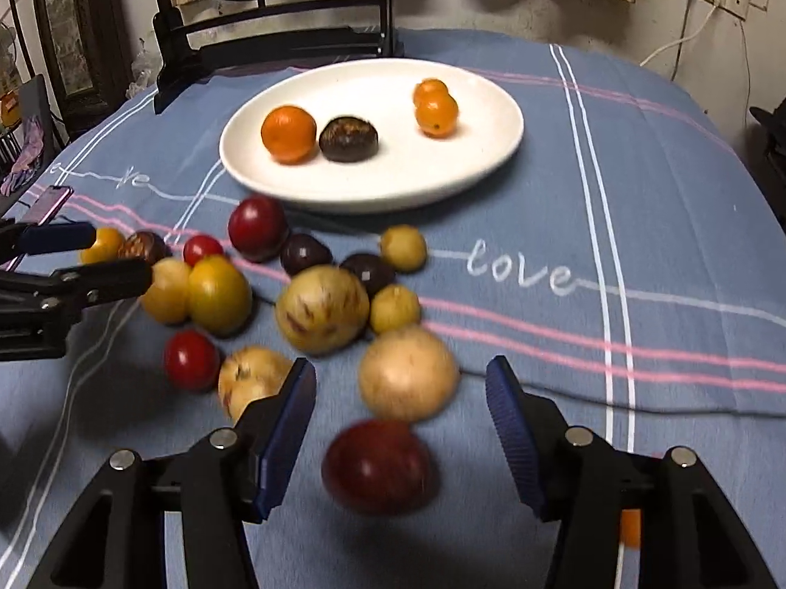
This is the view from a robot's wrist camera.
Query: The tan fruit near [408, 374] — how wide is it in reality (m)? No need to be exact.
Result: about 0.04 metres
Query: what is distance between the dark red fruit near [378, 467] and the tan fruit near [408, 374]
(in m) No need to be exact.
Result: about 0.04 metres
Query: Looking at this photo, what's the depth of the tan fruit near [408, 374] (m)? No need to be exact.
Result: about 0.15 metres
